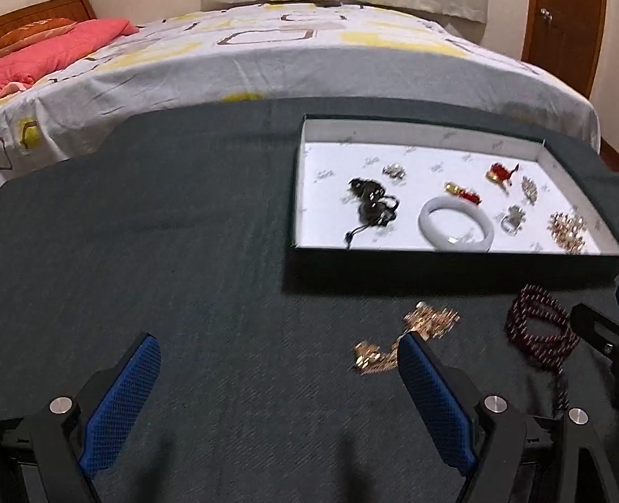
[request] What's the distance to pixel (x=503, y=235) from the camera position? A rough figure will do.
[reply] 26 centimeters.
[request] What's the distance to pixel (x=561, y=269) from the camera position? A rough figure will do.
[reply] 21 centimeters.
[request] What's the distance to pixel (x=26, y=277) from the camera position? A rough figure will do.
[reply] 22 centimeters.
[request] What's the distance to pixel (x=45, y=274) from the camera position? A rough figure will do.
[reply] 22 centimeters.
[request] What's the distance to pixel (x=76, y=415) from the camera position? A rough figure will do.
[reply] 6 centimeters.
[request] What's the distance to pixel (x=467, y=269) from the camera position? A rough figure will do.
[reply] 21 centimeters.
